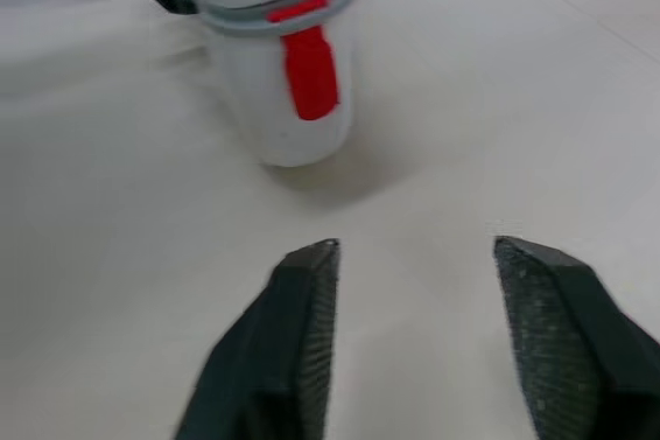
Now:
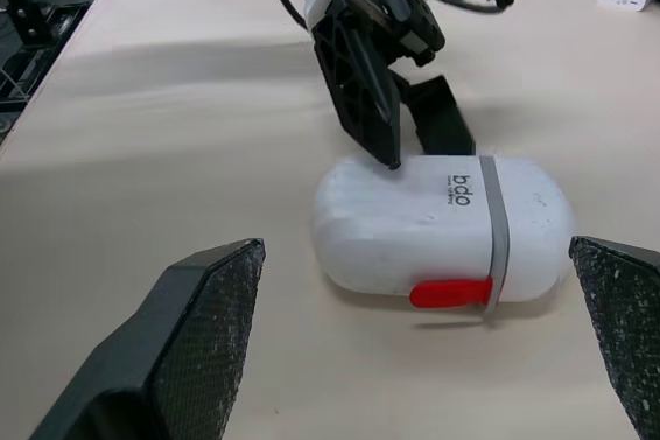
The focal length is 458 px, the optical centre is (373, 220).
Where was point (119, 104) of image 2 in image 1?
out of view
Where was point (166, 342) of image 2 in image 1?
on the gripper
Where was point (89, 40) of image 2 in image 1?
out of view
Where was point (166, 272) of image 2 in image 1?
on the gripper
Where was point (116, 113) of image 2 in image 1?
out of view
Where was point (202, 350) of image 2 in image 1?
on the gripper
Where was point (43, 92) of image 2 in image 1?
out of view
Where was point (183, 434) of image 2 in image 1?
on the gripper
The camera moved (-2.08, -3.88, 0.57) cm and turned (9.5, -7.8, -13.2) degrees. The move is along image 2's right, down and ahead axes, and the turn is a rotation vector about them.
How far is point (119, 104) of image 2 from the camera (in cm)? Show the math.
Match in image 1: out of view, so can't triangulate
Depth ~ 32.1 cm
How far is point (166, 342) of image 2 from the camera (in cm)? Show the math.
Match in image 1: it moves with the camera, so can't triangulate
Depth ~ 6.0 cm
